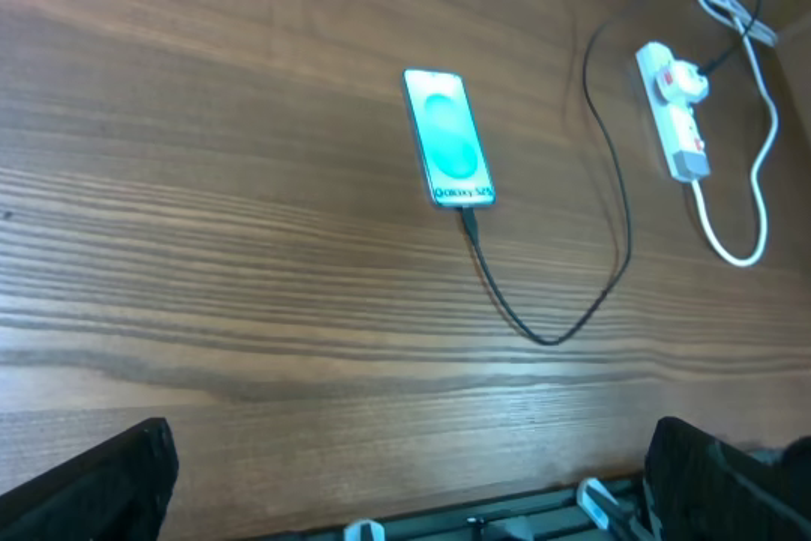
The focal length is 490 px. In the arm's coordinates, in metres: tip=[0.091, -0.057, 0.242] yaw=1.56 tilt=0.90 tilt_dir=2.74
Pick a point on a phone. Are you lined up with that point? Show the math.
Phone: pixel (449, 136)
Where the gripper would land if lowered straight down: (238, 445)
Gap right in the image ≈ 0.160 m
Gap up in the image ≈ 0.286 m
Image right, in the arm's axes = (cos(yaw), sin(yaw)) = (cos(1.56), sin(1.56)) = (0.011, 1.000)
Image up, in the arm's axes = (-sin(yaw), cos(yaw)) = (-1.000, 0.011)
Move = gap right * image right + gap up * image up = 0.160 * (0.011, 1.000) + 0.286 * (-1.000, 0.011) = (-0.284, 0.163) m
Target = tip + move = (0.091, -0.057) + (-0.284, 0.163) = (-0.193, 0.106) m
Distance to move = sqrt((-0.284)^2 + 0.163^2) = 0.327 m
Lined up (within 0.02 m)? 0.327 >= 0.02, so no
